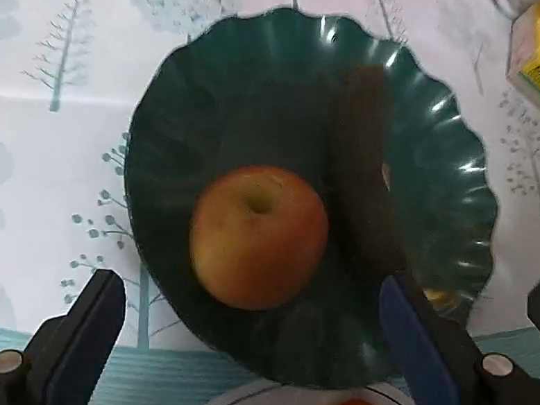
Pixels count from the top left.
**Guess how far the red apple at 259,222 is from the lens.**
18.0 cm

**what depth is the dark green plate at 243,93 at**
26.6 cm

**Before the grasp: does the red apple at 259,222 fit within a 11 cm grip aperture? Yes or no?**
Yes

